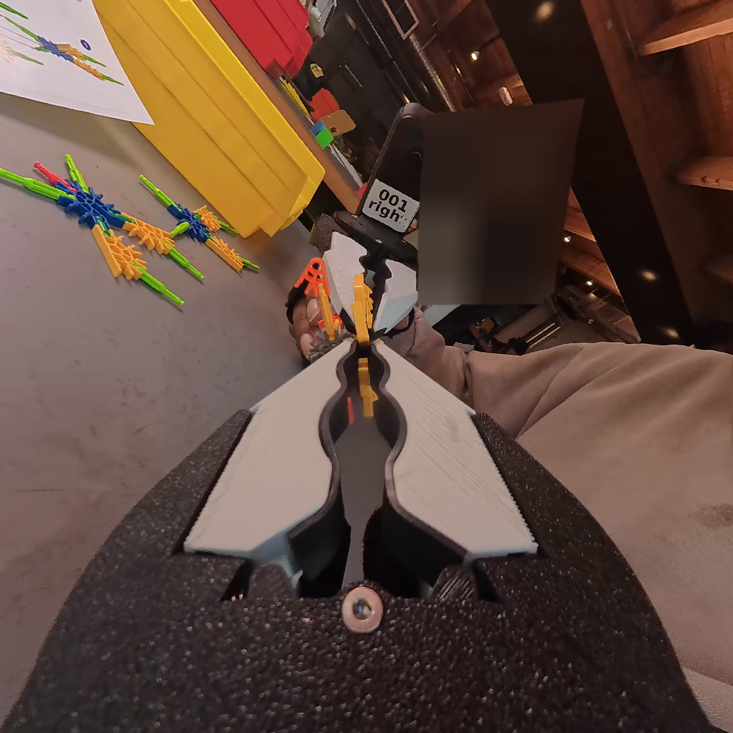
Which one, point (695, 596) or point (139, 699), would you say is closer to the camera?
point (139, 699)

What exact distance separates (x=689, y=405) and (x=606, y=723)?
0.36 metres

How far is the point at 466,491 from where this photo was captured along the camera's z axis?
74 millimetres

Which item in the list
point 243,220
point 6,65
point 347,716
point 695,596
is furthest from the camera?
point 243,220

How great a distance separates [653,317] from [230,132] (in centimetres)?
560.5

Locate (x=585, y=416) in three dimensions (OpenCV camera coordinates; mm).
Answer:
(205, 47, 333)

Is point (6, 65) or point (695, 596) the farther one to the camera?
point (6, 65)

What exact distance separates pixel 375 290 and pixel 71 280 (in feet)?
0.53

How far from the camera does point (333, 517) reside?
0.231 feet

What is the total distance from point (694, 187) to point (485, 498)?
17.153ft

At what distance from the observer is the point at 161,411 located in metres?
0.19

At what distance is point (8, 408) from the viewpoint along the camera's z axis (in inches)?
5.33

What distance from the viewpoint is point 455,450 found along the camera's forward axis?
0.275 ft

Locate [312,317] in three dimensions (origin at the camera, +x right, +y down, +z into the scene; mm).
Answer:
(-32, -29, 219)

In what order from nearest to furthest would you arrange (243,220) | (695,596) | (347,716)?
1. (347,716)
2. (695,596)
3. (243,220)

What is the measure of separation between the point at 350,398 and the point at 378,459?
0.07 meters

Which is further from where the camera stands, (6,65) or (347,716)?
(6,65)

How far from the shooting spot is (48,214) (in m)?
0.21

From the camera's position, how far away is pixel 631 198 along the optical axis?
3.74 meters

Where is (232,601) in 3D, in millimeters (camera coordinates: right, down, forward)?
(-21, 37, 55)

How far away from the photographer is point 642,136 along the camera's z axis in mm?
3434

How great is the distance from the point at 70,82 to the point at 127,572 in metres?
0.36

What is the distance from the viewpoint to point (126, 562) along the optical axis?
0.199 feet
